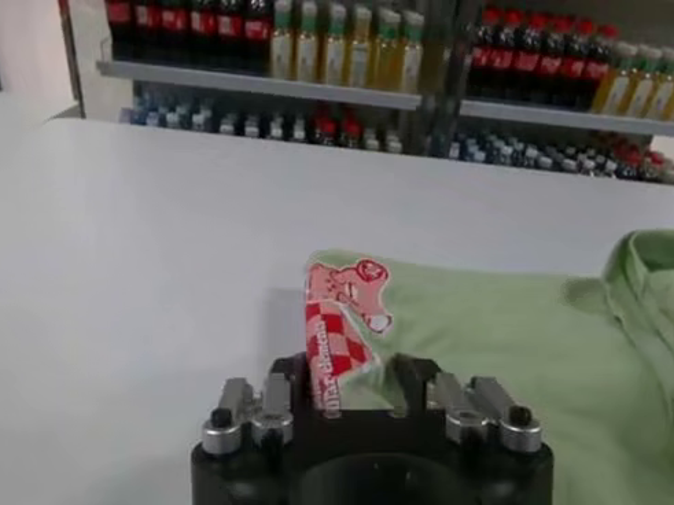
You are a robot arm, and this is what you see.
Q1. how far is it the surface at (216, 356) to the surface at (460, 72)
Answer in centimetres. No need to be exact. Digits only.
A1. 114

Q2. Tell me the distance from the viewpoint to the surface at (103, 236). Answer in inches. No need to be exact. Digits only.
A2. 12

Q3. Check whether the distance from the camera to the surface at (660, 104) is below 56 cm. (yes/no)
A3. No.

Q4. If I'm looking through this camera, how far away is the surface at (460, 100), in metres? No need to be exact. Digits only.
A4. 1.22

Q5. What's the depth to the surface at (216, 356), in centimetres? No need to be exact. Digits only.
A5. 23

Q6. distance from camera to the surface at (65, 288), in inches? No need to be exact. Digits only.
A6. 10

